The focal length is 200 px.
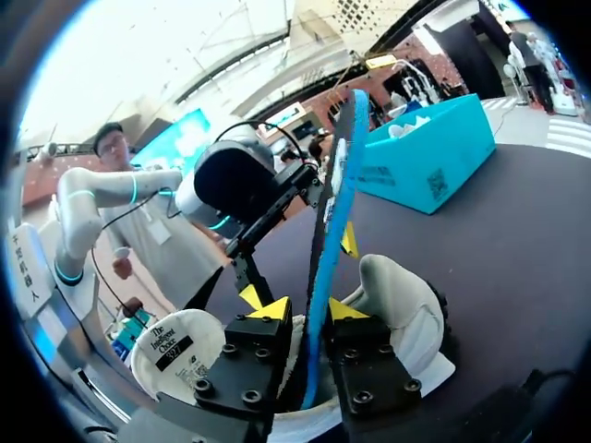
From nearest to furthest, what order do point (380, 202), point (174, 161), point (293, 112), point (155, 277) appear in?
point (380, 202)
point (155, 277)
point (174, 161)
point (293, 112)

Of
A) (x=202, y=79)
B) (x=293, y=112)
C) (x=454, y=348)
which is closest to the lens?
(x=454, y=348)

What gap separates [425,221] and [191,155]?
5.020 ft

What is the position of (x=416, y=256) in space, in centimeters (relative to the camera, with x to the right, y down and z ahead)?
(15.1, 4.1, 24.1)

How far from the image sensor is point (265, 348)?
6.6 cm

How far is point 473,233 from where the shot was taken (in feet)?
0.630

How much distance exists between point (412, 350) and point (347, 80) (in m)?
7.619

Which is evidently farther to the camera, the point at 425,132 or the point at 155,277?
the point at 155,277

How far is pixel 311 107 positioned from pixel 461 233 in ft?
23.165

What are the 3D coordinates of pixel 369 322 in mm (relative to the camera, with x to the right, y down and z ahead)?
(28, 44, 79)

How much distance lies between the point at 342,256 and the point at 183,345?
307 millimetres

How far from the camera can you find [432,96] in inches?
128.01

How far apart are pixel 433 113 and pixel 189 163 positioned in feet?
4.960

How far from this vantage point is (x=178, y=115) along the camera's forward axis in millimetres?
4109

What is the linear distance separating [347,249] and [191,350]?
5.46 inches

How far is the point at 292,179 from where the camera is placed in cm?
18.8

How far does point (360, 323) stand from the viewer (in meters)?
0.079

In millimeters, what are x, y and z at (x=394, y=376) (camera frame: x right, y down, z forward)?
(30, 52, 48)

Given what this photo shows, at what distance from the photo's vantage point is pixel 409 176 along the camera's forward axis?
283mm

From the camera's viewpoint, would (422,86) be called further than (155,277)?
Yes

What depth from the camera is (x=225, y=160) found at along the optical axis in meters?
0.167

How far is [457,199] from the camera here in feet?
0.868
